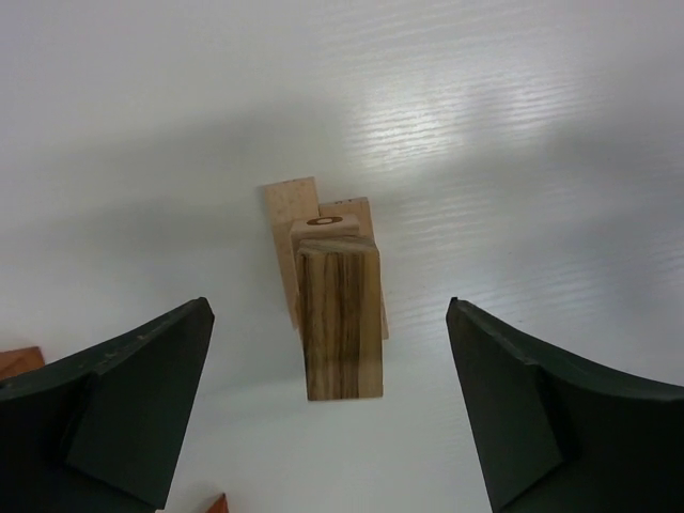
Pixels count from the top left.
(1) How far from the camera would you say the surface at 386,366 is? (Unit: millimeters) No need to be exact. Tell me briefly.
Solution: The surface at 386,366 sits about 240 mm away.
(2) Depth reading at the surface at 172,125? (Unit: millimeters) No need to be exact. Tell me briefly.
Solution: Approximately 203 mm.
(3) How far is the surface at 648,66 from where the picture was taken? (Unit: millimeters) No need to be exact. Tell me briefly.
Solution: Around 202 mm.
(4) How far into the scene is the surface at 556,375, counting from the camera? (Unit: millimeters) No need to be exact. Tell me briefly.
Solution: Estimated at 78 mm.
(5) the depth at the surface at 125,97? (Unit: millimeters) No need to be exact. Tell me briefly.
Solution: 199 mm from the camera.
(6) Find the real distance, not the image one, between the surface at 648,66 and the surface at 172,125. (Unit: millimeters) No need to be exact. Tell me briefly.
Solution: Roughly 234 mm in a straight line.
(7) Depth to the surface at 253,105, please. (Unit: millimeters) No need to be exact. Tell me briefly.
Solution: It's roughly 202 mm from the lens.
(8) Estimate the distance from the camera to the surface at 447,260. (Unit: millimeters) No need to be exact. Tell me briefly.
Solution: It's 224 mm away.
